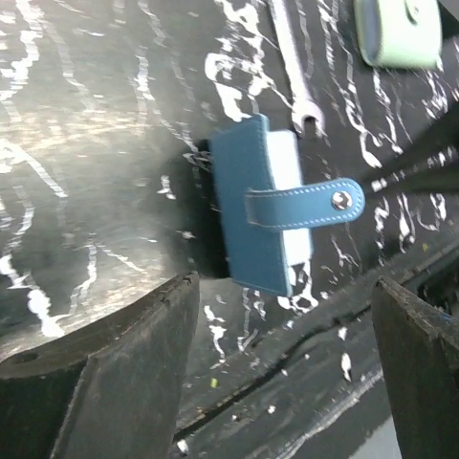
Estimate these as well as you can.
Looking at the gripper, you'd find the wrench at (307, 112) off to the right in this shot.
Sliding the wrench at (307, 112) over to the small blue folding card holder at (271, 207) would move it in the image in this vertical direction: down.
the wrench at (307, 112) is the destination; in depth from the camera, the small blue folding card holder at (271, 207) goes farther
